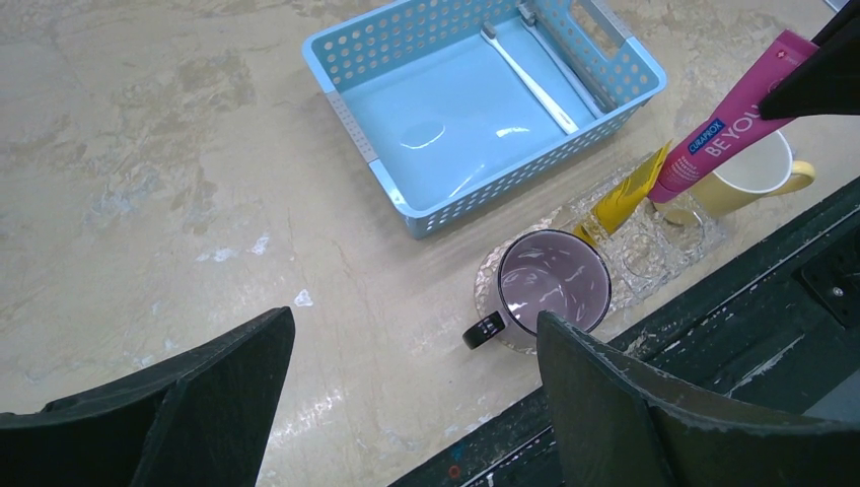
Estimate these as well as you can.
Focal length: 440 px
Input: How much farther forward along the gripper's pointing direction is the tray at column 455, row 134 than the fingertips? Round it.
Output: Approximately 33 centimeters.
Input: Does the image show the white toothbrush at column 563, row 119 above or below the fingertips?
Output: In the image, the white toothbrush at column 563, row 119 is above the fingertips.
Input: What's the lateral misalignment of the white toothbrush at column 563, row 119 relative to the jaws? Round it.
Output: 15 centimeters to the right or so.
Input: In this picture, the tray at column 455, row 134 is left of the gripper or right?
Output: Right for the tray at column 455, row 134.
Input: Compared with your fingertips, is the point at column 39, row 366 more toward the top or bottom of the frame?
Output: The point at column 39, row 366 is nearer the bottom of the frame than the fingertips.
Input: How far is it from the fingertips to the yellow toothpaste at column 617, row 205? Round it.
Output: That's about 25 centimeters.
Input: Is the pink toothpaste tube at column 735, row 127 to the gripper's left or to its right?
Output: Looks like right.
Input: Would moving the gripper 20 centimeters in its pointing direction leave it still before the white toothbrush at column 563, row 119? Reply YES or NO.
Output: YES.
